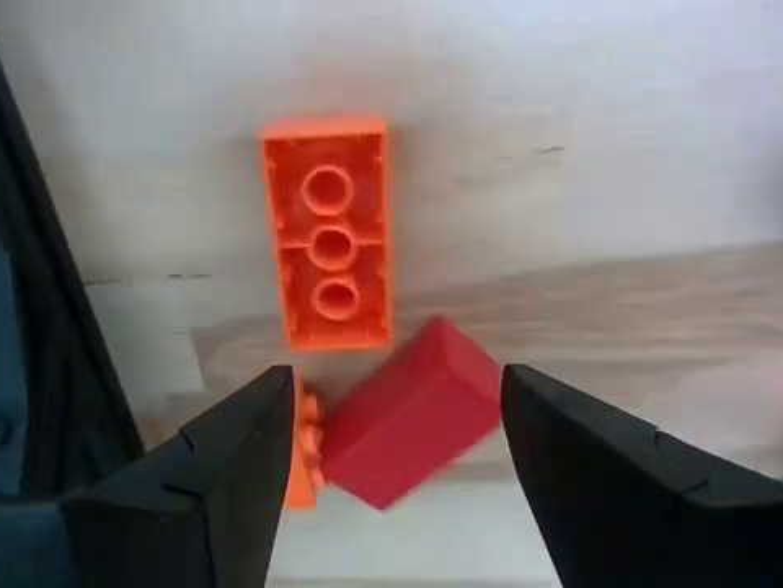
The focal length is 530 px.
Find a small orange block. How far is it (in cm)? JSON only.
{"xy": [327, 160], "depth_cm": 14.4}
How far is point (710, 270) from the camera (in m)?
0.174
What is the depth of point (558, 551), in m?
0.084
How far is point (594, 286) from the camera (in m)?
0.178
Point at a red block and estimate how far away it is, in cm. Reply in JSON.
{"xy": [416, 414], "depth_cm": 16.7}
